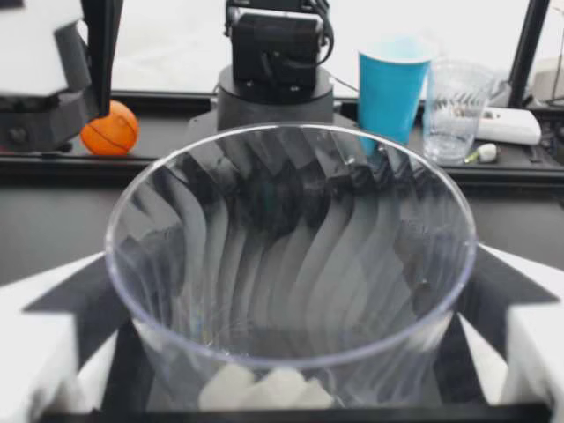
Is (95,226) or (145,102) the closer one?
(95,226)

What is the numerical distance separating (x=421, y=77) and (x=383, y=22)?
7.66 inches

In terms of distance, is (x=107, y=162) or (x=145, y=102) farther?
(x=145, y=102)

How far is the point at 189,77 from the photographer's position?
842 millimetres

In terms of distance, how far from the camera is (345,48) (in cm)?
82.6

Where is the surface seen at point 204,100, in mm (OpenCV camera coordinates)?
(-124, -140, 728)

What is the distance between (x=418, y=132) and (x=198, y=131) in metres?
0.274

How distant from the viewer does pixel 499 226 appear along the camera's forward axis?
1.820ft

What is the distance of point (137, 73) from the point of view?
2.704 feet

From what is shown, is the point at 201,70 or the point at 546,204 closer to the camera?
the point at 546,204

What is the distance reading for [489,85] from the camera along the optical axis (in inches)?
23.94

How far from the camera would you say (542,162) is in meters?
0.666

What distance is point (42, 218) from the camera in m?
0.532

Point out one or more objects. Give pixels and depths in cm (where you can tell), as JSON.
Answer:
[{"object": "orange ball", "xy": [110, 128], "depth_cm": 59.9}, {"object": "blue cup", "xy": [391, 84], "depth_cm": 62.1}, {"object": "clear cup", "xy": [453, 105]}]

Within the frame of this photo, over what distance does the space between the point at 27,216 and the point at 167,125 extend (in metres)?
0.218

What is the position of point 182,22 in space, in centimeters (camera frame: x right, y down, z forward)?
(-17.1, -27.4, 82.5)

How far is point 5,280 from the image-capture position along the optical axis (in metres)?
0.463

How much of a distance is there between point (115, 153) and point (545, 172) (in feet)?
1.536
